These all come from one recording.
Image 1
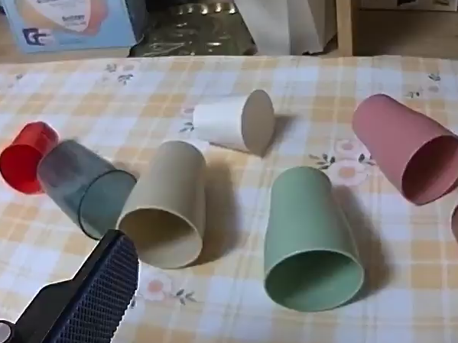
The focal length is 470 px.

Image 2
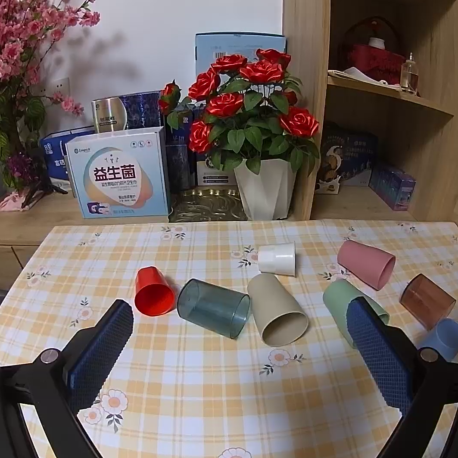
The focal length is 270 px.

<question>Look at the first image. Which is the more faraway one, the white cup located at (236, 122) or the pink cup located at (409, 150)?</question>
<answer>the white cup</answer>
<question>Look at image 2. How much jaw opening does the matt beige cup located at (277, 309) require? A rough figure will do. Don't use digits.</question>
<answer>sixty-four millimetres</answer>
